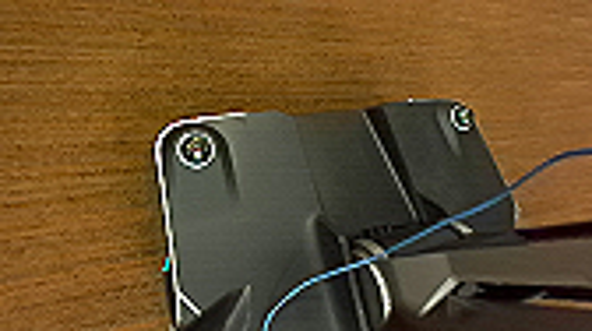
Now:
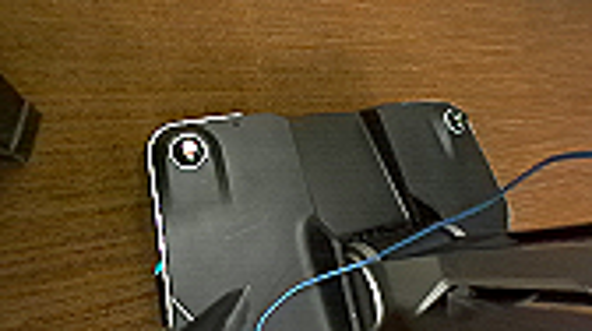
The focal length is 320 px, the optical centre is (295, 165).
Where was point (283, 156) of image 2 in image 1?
[290, 154]
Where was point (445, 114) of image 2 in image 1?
[452, 111]
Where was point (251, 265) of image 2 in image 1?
[259, 262]
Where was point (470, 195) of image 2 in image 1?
[477, 193]
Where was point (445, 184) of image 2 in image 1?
[452, 182]
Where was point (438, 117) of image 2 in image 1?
[445, 115]
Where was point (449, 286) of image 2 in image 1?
[457, 283]
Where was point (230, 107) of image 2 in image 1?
[236, 105]
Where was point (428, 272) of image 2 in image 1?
[436, 269]
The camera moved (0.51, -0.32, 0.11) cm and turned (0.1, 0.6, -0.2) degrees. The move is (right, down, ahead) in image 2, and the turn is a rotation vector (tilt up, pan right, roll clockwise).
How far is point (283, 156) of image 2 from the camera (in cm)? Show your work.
Match in image 1: (290, 154)
Lens distortion: small
Corrected for the turn = (290, 154) rotated by (-0.1, -0.6, 0.2) degrees = (287, 155)
Disparity in x = 287 - 283 = 4 px, too small to triangulate
Estimated depth: about 51.6 cm
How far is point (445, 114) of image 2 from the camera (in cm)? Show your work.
Match in image 1: (452, 111)
Lens distortion: small
Corrected for the turn = (452, 111) rotated by (-0.1, -0.6, 0.2) degrees = (448, 112)
Disparity in x = 448 - 445 = 3 px, too small to triangulate
Estimated depth: about 66.8 cm
